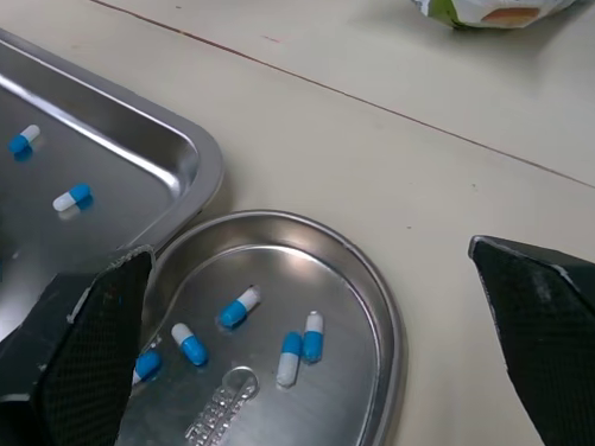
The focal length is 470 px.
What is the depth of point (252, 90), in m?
0.306
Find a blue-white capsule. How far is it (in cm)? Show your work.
Pixel: (293, 343)
Edge pixels: (284, 385), (294, 332)
Size in the image = √((294 - 284)² + (385 - 332)²) = 54 px
True size ≈ 2.2 cm
Depth = focal length · true size / size in the image = 470 · 2.2 / 54 = 19.1 cm
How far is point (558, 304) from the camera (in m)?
0.072
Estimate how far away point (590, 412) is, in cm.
6.7
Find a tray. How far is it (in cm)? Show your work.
Pixel: (314, 432)
Edge pixels: (161, 353), (398, 411)
Size in the image = √((398 - 161)² + (411 - 353)²) = 244 px
True size ≈ 9.5 cm
Depth = focal length · true size / size in the image = 470 · 9.5 / 244 = 18.3 cm
